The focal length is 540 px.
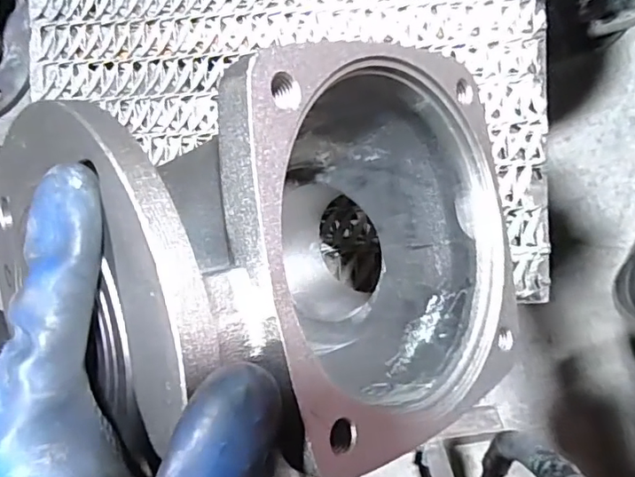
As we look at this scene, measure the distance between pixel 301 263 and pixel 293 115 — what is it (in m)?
0.20

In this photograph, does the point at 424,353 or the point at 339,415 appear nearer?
the point at 339,415

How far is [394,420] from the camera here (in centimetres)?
20.7

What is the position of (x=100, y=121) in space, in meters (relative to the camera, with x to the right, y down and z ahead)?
(-0.074, -0.040, 0.174)

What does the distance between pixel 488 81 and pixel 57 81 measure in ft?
1.06

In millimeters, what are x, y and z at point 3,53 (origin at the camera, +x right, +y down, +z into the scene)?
(-344, -202, 545)

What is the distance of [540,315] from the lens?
626 mm

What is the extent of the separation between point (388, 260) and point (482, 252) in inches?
2.04

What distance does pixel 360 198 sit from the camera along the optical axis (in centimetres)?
30.6

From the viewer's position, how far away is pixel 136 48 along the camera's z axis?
40.0 cm

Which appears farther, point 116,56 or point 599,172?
point 599,172

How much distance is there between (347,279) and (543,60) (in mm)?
208

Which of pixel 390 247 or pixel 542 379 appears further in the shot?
pixel 542 379

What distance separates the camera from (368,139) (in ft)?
0.92

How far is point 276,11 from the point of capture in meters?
0.40

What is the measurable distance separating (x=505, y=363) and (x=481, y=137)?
0.342 feet

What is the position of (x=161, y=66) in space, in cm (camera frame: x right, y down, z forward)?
(-12.1, -13.3, 40.2)

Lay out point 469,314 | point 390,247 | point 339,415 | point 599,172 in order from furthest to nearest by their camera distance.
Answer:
1. point 599,172
2. point 390,247
3. point 469,314
4. point 339,415

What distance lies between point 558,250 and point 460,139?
41.6 centimetres

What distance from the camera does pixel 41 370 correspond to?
0.15 metres

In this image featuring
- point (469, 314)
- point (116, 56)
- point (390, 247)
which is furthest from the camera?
point (116, 56)

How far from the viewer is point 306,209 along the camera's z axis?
0.37 meters

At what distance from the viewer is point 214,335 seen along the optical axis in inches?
6.40
